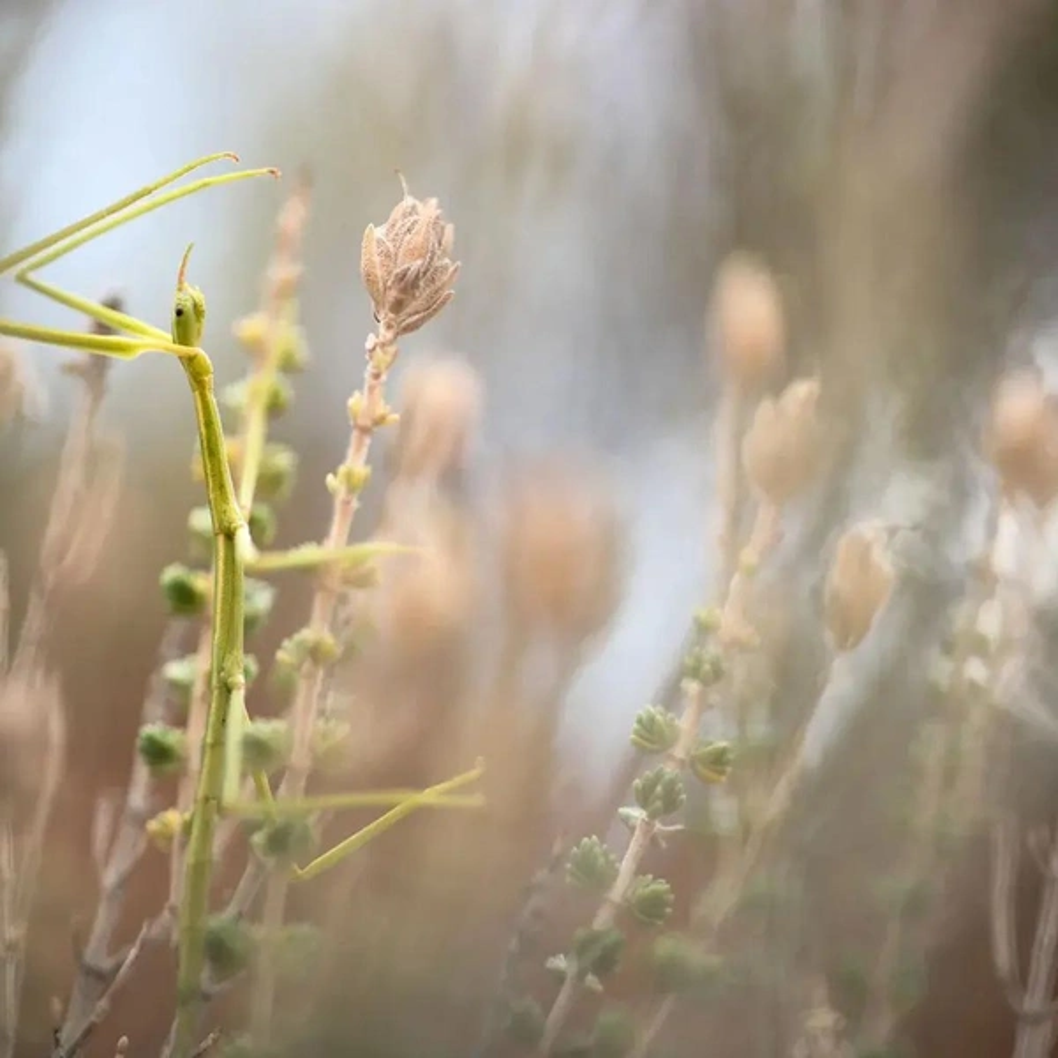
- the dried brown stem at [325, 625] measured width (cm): 0.2
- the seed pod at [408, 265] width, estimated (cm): 0.8
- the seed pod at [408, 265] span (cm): 1.1
